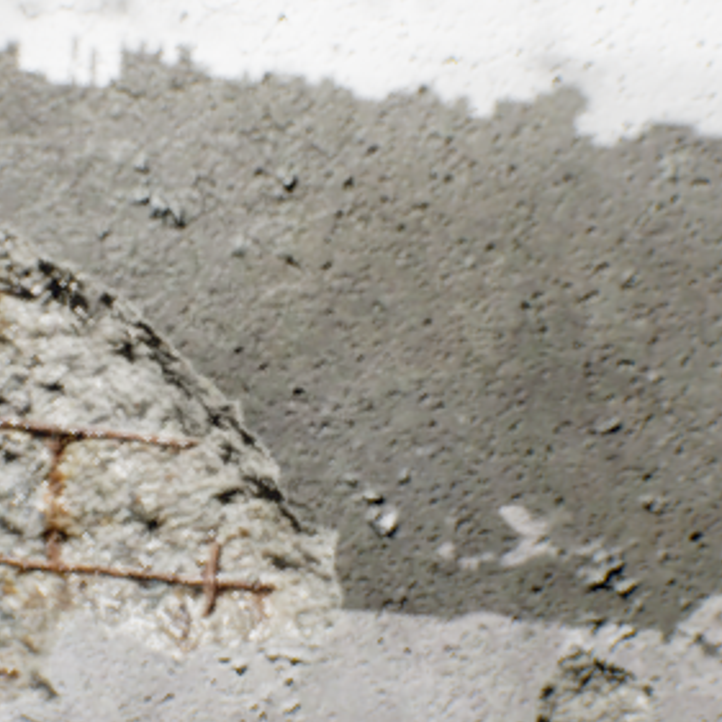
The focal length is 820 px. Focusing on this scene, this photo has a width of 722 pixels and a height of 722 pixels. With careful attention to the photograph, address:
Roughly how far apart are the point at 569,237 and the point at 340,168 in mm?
205

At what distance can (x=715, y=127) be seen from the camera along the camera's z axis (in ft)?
2.49

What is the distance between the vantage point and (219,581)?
2.50 feet

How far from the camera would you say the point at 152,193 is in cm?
70

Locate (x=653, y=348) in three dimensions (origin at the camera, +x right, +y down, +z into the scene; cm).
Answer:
(25, -1, 78)

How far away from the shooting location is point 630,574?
81cm

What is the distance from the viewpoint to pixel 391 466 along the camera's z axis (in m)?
0.77

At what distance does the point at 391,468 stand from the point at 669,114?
0.38m

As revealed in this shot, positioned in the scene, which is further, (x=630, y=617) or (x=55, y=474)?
(x=630, y=617)

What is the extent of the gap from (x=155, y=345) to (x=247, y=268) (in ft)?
0.35

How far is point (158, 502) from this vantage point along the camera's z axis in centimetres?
74

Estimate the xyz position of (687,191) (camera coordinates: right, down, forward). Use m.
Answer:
(0.26, -0.14, 0.76)

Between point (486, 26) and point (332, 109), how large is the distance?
0.14 m

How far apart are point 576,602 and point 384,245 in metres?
0.38

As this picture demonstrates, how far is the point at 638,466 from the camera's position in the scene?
798 millimetres

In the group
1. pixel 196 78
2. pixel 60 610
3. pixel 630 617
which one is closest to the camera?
pixel 196 78

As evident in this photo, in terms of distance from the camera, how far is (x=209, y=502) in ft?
2.45

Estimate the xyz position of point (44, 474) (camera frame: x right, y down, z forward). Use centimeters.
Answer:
(-30, 11, 72)

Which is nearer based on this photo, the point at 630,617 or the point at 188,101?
the point at 188,101

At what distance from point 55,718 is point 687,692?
60 cm

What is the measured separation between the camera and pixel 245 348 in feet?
2.40

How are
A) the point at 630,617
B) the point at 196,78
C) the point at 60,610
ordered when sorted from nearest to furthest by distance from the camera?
the point at 196,78 → the point at 60,610 → the point at 630,617

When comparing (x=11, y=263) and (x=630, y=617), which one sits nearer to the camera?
(x=11, y=263)
